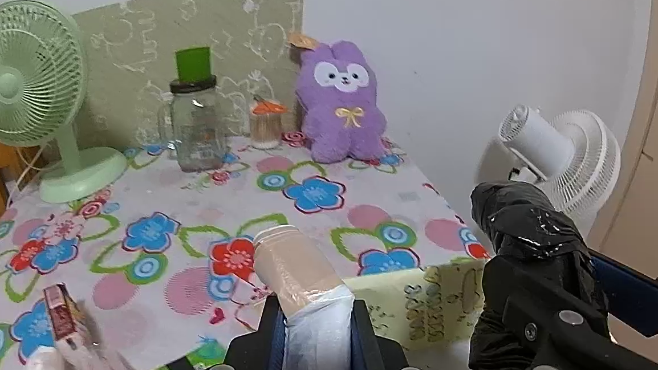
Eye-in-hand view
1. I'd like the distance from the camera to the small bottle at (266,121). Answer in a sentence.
Along the camera's viewing axis, the small bottle at (266,121) is 55.9 centimetres out.
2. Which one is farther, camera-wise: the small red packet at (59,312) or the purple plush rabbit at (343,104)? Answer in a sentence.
Comparing how far the small red packet at (59,312) and the purple plush rabbit at (343,104) are from the camera, the farther is the purple plush rabbit.
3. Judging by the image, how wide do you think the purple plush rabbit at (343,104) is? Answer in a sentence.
To fit around the purple plush rabbit at (343,104), the fingers should spread 12.3 centimetres.
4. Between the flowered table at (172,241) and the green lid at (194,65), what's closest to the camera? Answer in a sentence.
Depth-wise, of the flowered table at (172,241) and the green lid at (194,65), the nearer is the flowered table.
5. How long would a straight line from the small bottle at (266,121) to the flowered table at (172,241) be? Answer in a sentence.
The small bottle at (266,121) and the flowered table at (172,241) sit about 27.0 centimetres from each other.
